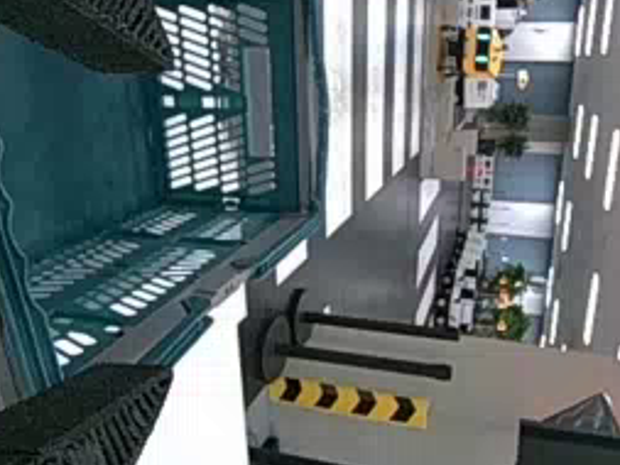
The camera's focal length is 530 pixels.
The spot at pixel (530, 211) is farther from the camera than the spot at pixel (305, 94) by 1181 cm.
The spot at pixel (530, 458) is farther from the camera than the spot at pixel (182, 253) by 121 cm.
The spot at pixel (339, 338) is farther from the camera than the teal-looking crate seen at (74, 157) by 280 cm.
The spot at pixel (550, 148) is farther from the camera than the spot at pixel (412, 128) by 610 cm.
